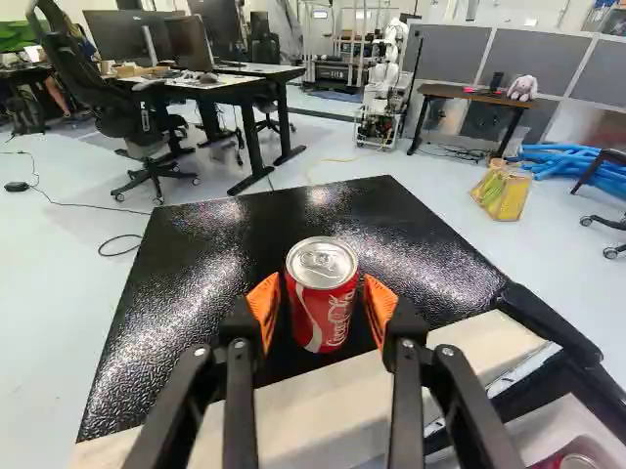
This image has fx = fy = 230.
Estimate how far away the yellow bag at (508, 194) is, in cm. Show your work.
Real span: about 38.7 cm
Endpoints: (480, 180), (524, 203)
Span in pixels = sqrt((524 - 480)^2 + (203 - 180)^2) = 50 px
Distance from the camera = focal length * real span / span in pixels = 230 * 38.7 / 50 = 178.0 cm
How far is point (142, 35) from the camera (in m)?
1.822
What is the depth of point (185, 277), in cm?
29.0
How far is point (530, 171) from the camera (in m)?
2.436
